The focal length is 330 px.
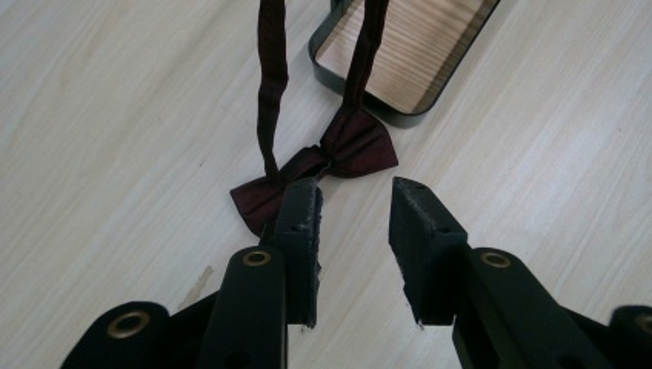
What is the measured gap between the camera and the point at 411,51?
0.253 m

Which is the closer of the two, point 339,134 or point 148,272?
point 339,134

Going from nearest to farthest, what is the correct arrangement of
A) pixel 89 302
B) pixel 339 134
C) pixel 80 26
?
pixel 339 134 < pixel 89 302 < pixel 80 26

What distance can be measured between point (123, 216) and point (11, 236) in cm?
9.1

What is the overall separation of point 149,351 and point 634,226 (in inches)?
11.96

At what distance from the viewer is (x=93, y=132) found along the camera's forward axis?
26.7cm

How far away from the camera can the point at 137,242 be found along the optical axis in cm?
25.1

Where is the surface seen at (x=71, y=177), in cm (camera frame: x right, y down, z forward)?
(-20.2, -0.6, 26.3)

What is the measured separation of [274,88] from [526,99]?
7.70 inches

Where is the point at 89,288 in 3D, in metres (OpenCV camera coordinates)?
(-0.177, 0.077, 0.248)

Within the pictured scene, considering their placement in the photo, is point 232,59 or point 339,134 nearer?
point 339,134

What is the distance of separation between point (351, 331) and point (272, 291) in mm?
192

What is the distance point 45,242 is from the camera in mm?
256

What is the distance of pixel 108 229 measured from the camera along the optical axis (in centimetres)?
25.4

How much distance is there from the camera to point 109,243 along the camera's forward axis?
0.252 metres

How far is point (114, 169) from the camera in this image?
26.1 cm

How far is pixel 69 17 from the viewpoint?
0.286 m

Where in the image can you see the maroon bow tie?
(316, 174)
